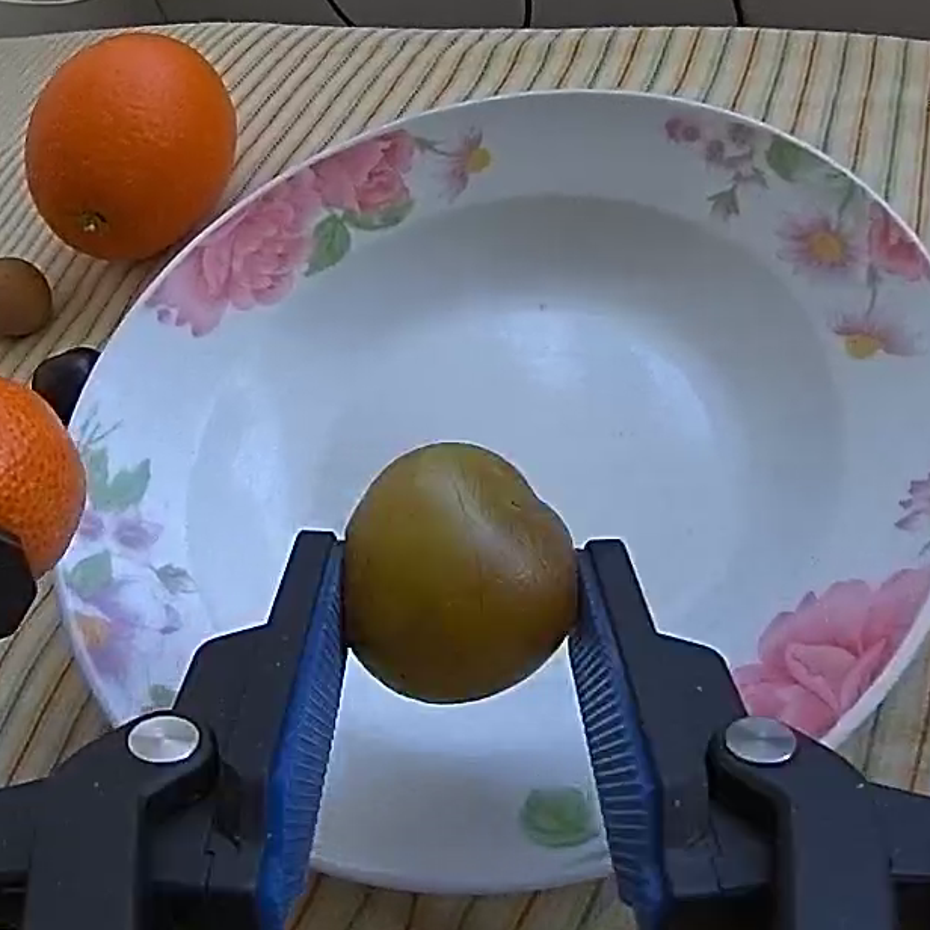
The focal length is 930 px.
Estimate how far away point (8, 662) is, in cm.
18.2
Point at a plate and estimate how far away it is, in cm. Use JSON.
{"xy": [882, 343], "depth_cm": 15.5}
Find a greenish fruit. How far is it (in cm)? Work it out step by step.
Pixel: (459, 572)
Endpoints: (367, 489), (535, 671)
Apparent size = sqrt((535 - 367)^2 + (671 - 489)^2) = 248 px
Real size ≈ 3.0 cm
Distance = focal length * real size / apparent size = 930 * 3.0 / 248 = 11.2 cm
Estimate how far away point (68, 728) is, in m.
0.168
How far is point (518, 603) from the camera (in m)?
0.104
